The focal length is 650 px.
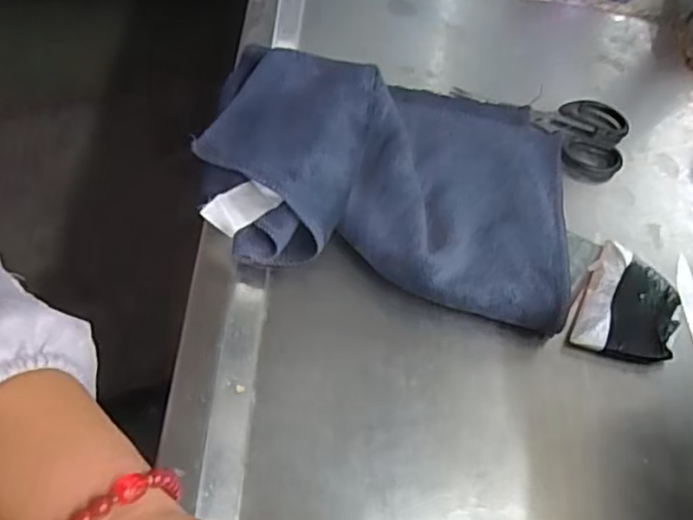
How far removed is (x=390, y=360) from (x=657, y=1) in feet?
1.500

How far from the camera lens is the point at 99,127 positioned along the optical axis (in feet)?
3.991

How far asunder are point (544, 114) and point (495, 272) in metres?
0.169

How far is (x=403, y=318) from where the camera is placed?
0.384 meters

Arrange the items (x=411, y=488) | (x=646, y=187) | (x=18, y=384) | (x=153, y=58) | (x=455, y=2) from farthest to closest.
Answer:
(x=153, y=58)
(x=455, y=2)
(x=646, y=187)
(x=411, y=488)
(x=18, y=384)

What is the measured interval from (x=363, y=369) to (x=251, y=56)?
23.7 centimetres

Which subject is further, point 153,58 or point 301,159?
point 153,58

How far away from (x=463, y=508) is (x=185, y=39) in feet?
3.915

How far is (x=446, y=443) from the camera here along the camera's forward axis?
351 millimetres

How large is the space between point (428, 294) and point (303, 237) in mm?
81

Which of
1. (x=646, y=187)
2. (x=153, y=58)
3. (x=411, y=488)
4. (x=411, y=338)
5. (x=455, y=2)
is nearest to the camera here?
(x=411, y=488)

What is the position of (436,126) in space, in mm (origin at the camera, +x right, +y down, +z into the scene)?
(65, -97, 474)

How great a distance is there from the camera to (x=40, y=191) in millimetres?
1206

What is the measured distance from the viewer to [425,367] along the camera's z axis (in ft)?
1.217

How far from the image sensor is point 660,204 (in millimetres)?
471

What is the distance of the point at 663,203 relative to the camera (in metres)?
0.472

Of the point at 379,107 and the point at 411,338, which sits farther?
the point at 379,107

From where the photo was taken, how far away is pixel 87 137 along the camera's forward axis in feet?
4.015

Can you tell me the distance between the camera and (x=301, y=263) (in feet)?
1.308

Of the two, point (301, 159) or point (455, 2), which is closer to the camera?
point (301, 159)

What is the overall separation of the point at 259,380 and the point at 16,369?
4.86 inches

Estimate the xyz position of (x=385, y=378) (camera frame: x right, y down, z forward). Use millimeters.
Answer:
(22, 66, 365)

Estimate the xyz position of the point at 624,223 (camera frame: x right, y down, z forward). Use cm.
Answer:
(19.5, -2.6, 45.8)
